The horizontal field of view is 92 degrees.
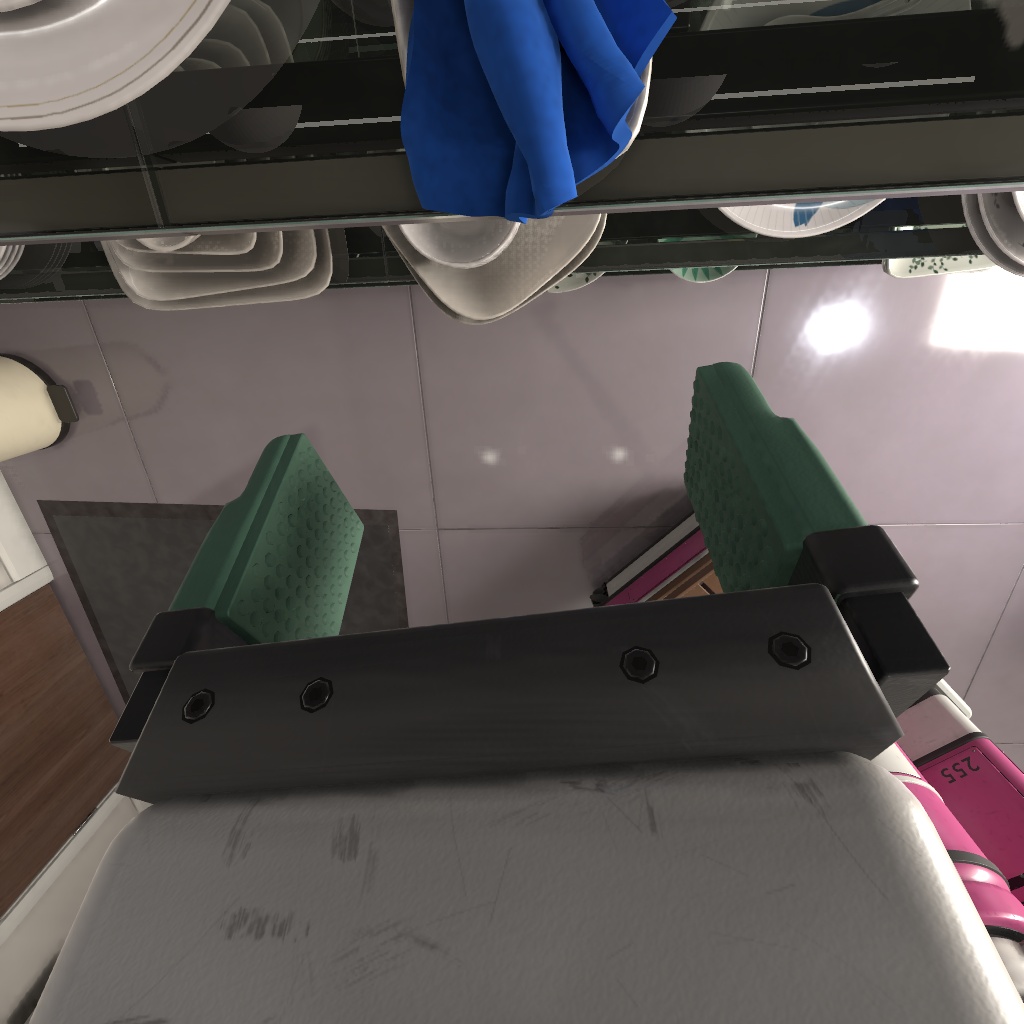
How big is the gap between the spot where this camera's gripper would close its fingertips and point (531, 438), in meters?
1.145

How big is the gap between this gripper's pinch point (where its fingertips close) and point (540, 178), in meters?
0.103

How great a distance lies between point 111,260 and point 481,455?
0.845 meters

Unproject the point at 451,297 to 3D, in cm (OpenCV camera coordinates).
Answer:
(-6.3, -22.5, 51.2)

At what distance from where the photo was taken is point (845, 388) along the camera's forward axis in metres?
1.167

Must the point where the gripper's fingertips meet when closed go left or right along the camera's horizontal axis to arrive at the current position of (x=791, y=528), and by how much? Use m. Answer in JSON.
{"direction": "right", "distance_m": 0.046}

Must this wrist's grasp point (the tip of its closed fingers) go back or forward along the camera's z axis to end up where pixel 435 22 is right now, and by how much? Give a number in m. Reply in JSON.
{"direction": "forward", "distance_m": 0.046}

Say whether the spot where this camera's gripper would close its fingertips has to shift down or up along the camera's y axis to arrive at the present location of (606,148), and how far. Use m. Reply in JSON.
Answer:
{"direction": "up", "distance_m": 0.121}

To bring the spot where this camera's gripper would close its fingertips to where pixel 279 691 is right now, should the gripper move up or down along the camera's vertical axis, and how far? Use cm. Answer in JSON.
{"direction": "down", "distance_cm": 3.9}

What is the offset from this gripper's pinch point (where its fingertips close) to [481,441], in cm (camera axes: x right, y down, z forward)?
(-7.8, -16.9, 114.1)

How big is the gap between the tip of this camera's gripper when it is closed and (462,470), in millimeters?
1189

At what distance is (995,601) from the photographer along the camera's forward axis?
1.383 meters

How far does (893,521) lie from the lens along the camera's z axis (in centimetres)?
129.9

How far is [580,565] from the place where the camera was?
55.50 inches

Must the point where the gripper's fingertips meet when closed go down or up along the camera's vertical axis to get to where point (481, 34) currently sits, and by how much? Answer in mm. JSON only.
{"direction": "up", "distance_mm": 136}

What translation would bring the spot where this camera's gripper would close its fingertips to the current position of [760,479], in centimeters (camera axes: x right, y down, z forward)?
(4.5, 0.9, -4.5)

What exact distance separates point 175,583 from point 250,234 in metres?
1.382

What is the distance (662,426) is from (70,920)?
240.3 centimetres

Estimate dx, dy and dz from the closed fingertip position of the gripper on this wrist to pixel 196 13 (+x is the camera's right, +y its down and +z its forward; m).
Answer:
(-0.109, -0.161, 0.042)

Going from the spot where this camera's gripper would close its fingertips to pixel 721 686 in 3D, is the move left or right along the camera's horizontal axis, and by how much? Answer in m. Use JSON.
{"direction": "right", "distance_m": 0.026}
